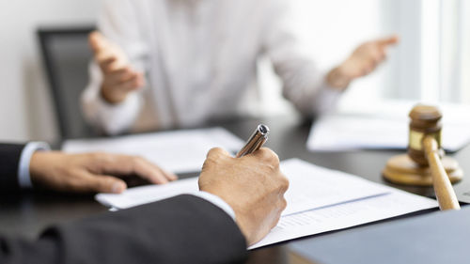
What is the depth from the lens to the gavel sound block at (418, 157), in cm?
70.7
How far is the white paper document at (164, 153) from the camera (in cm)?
108.6
